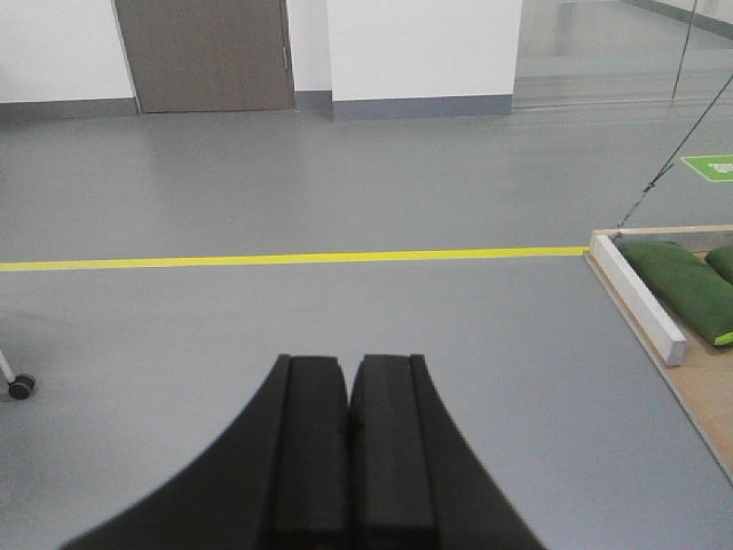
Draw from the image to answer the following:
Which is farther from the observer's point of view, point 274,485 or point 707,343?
point 707,343

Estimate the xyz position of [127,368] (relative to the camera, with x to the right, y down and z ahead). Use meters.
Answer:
(-0.571, 0.303, 1.438)

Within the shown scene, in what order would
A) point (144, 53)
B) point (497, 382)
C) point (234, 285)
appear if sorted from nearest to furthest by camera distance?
point (497, 382), point (234, 285), point (144, 53)

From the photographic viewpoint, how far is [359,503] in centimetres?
8.8

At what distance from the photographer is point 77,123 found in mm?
3259

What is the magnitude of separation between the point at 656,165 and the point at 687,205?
0.350 metres

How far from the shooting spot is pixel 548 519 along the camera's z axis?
1.030m

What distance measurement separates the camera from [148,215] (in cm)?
219.2

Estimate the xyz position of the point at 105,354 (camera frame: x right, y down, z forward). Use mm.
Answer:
(-647, 278, 1488)

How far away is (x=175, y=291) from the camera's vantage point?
1.728 m

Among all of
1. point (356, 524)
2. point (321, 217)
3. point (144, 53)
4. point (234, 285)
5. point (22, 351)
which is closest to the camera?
point (356, 524)

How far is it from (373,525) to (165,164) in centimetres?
274.2

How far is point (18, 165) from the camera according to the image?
273.1cm

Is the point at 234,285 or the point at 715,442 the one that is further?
the point at 234,285

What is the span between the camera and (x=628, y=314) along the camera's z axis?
1516 mm

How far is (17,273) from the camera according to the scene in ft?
6.111

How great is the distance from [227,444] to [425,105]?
3054mm

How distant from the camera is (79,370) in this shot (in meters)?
1.439

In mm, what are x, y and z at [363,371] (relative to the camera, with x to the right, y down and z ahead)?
(2, 29, 132)

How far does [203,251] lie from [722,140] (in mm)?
2288

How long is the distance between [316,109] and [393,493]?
10.783ft

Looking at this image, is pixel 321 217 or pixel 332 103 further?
pixel 332 103

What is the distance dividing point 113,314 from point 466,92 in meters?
2.111
